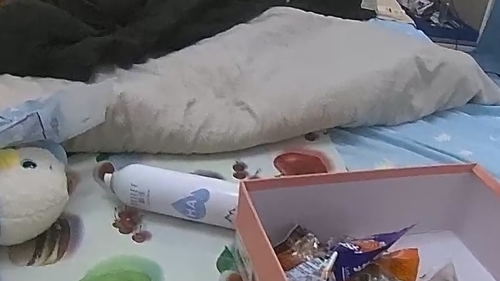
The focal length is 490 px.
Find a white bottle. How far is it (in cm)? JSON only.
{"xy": [141, 187], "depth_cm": 59.8}
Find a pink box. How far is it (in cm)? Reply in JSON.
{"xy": [471, 224], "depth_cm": 66.9}
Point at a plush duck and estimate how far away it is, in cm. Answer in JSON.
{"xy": [19, 195], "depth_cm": 48.2}
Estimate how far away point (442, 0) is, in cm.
212.5
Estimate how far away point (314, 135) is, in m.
0.850
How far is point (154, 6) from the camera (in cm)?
88.3
